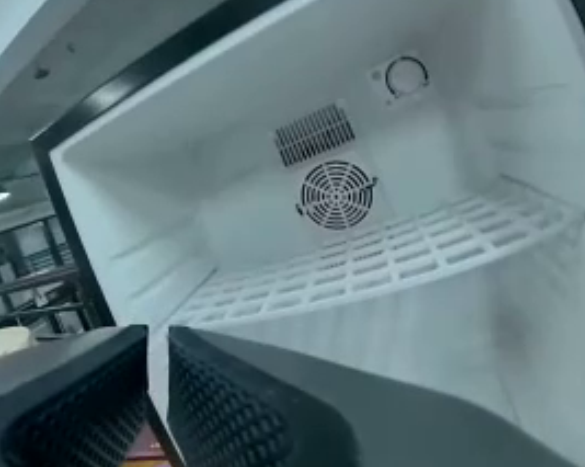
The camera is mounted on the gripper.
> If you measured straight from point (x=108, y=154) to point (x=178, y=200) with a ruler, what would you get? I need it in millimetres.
137 millimetres
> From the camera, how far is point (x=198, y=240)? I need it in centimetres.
41.7 centimetres
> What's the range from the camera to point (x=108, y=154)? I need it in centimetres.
26.5 centimetres
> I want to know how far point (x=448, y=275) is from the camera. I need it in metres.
0.244 metres
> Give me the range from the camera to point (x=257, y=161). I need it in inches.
16.2 inches
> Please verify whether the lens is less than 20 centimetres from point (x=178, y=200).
Nope
